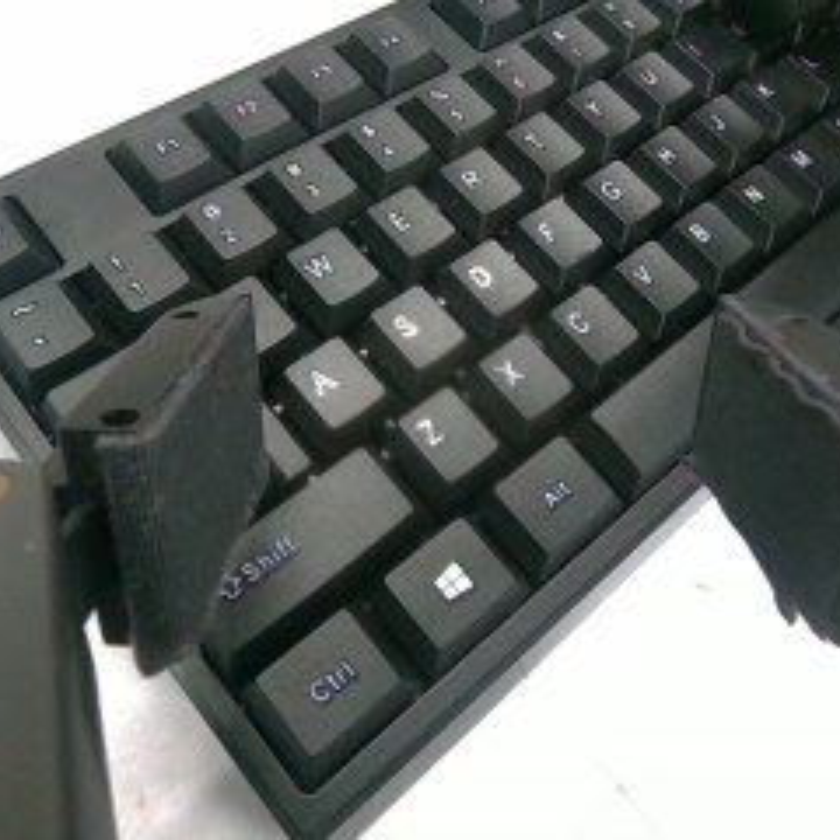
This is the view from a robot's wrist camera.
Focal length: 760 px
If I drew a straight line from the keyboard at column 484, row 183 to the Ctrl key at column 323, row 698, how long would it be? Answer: 10.2 cm
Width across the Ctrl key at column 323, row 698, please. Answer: 2.0 cm
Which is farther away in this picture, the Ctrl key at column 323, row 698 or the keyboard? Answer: the keyboard
